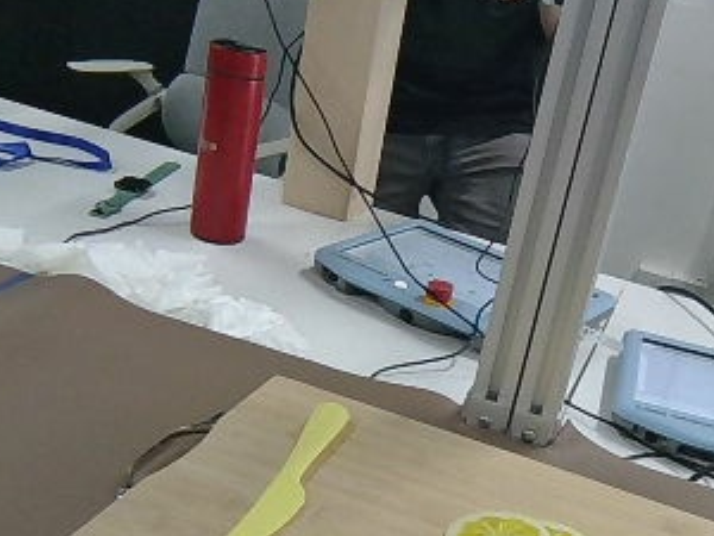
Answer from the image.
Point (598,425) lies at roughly 1.020 metres from the camera.
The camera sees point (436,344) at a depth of 1.133 metres.
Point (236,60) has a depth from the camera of 1.238 metres.
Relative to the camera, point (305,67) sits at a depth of 1.419 metres.
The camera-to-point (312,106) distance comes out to 1.429 metres.
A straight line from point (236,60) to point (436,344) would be 0.382 metres long.
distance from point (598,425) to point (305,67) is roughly 0.634 metres
